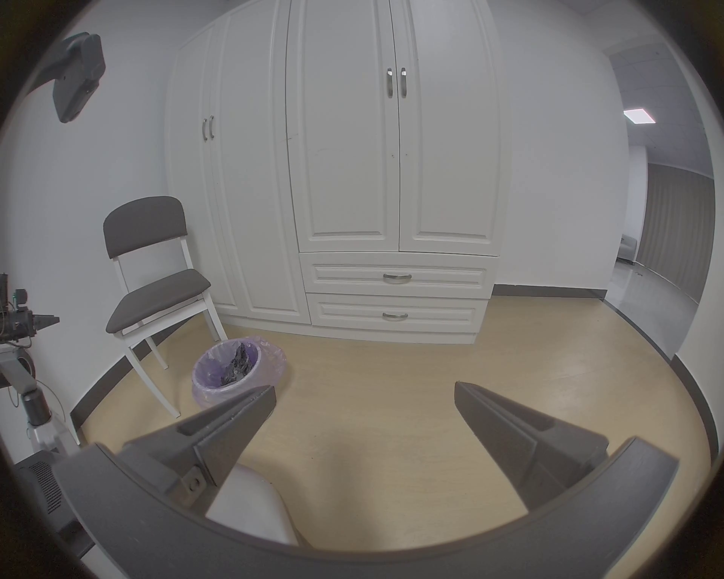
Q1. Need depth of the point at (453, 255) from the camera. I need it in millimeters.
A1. 681 mm.

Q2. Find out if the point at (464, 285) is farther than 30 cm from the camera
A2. Yes.

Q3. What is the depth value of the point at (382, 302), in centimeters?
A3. 82.0 cm.

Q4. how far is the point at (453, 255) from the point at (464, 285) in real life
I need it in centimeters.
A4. 13.4 cm.

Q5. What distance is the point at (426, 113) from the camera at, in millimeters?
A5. 481 mm.

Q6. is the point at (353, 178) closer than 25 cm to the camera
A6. No.

